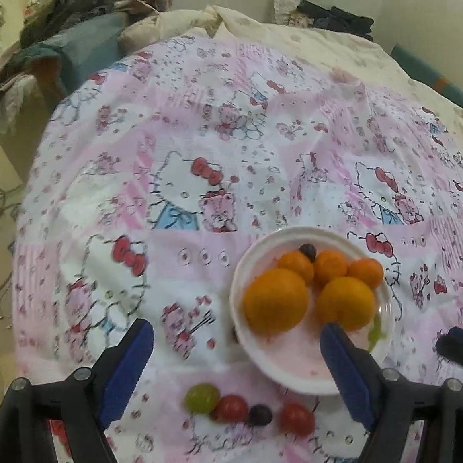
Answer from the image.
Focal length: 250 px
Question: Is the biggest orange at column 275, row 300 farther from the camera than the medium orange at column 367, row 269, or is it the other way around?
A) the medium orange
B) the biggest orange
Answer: A

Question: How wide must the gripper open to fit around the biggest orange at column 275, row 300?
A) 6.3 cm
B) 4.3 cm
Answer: A

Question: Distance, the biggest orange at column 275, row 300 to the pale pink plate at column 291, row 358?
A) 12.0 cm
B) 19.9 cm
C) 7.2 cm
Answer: C

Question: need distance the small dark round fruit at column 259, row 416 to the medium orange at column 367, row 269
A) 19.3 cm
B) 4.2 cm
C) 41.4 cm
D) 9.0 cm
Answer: A

